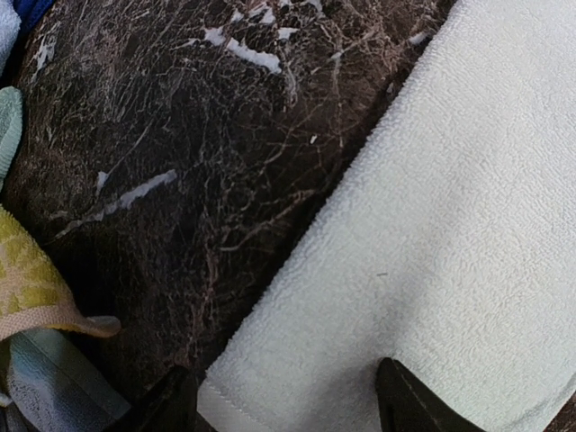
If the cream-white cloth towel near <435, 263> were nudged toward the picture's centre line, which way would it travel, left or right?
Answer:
Left.
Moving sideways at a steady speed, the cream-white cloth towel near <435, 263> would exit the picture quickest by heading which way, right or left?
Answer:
Right.
